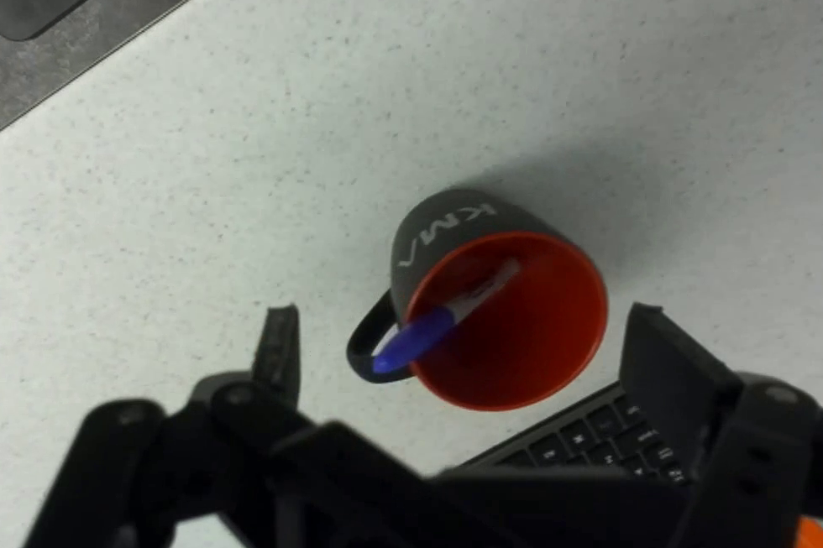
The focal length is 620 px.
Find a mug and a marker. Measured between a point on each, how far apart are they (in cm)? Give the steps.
Mug: pixel (515, 351), depth: about 30.9 cm
Marker: pixel (425, 332), depth: about 25.6 cm
Difference in the image plane: about 5.5 cm
Depth difference = 30.9 - 25.6 = 5.3 cm
Distance = sqrt(difference in the image plane^2 + depth difference^2) = sqrt(5.5^2 + 5.3^2) = 7.6 cm
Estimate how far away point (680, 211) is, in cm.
34.8
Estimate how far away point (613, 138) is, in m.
0.33
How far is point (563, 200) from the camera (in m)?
0.34
